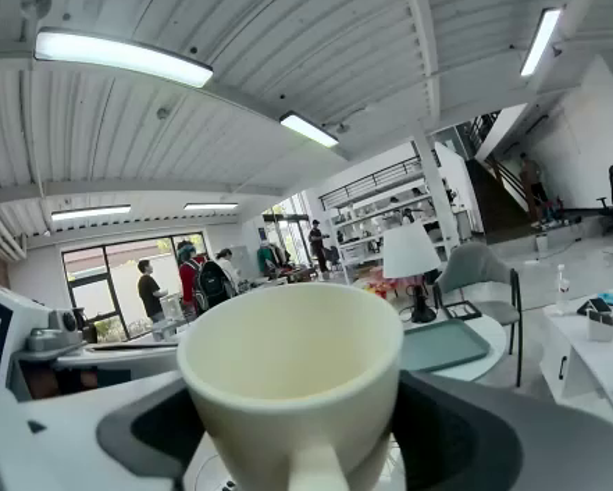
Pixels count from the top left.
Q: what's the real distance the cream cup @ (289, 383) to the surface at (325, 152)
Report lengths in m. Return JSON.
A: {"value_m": 4.15}
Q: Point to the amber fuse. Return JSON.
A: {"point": null}
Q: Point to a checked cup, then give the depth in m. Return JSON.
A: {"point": null, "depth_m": null}
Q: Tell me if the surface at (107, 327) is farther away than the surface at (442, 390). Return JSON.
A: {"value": true}
